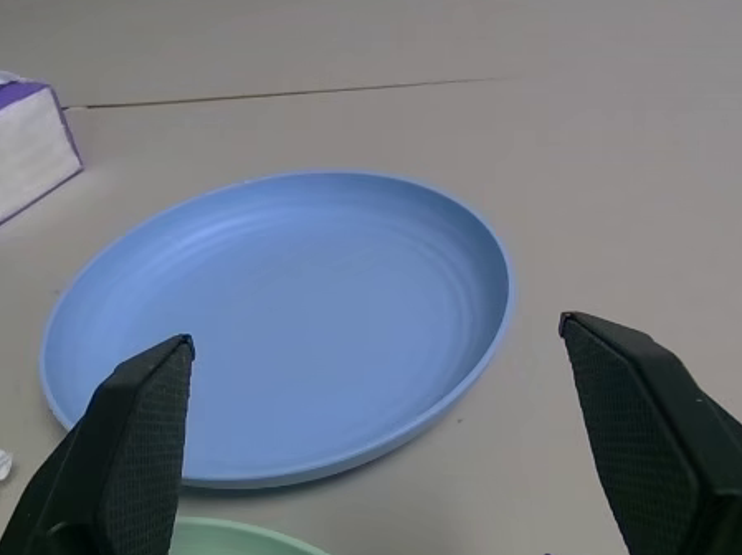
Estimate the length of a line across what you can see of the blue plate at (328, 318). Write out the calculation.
Actual size ≈ 19.0 cm
Edges: (45, 389), (512, 273)
Size in pixels = √((512 − 45)² + (389 − 273)²) = 481 px
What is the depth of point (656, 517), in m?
0.090
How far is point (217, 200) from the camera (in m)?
0.334
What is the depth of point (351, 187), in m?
0.335
